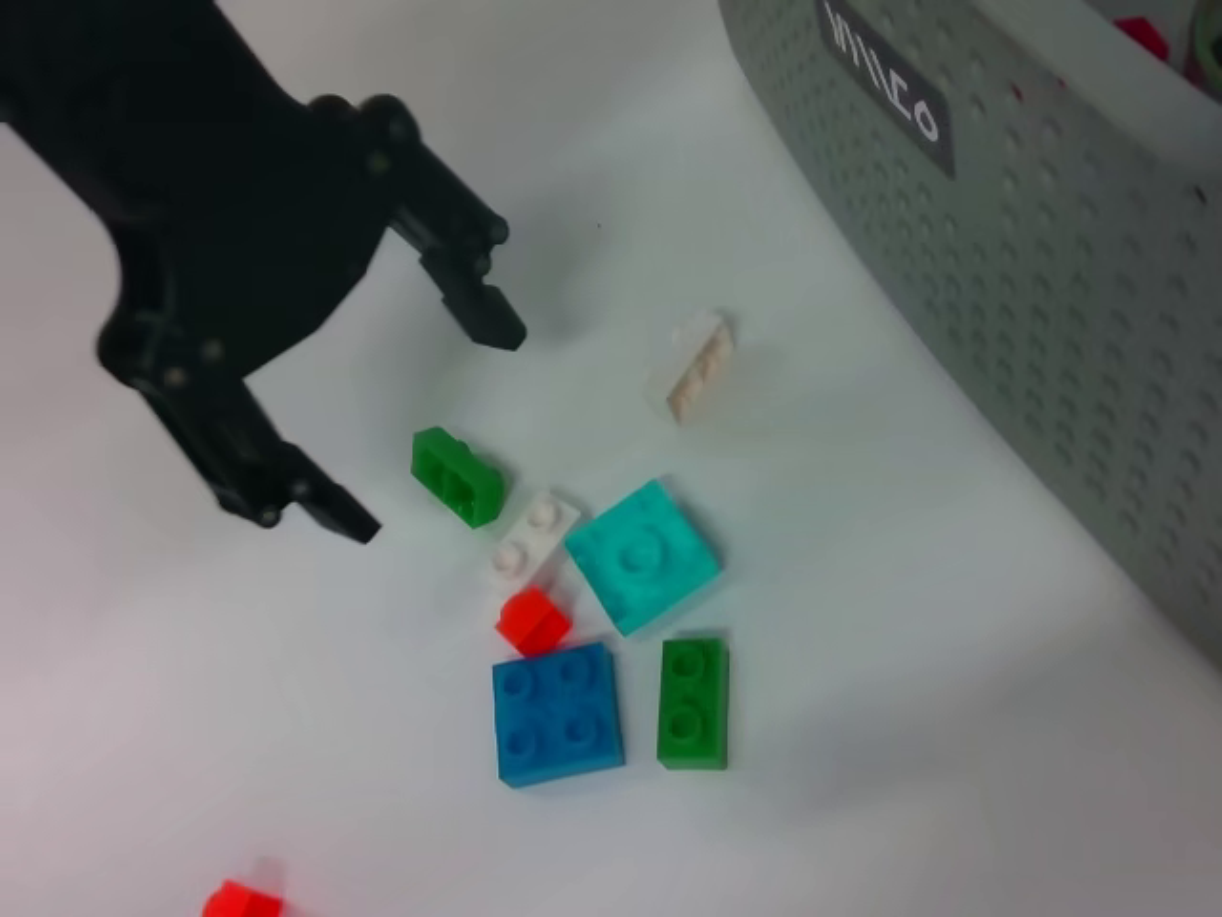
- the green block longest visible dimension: 36 mm
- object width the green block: 18 mm
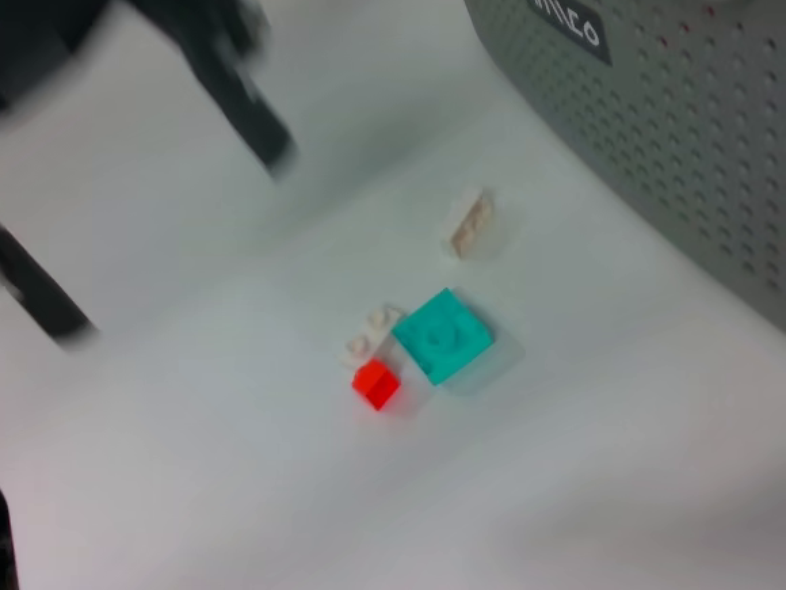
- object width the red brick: 19 mm
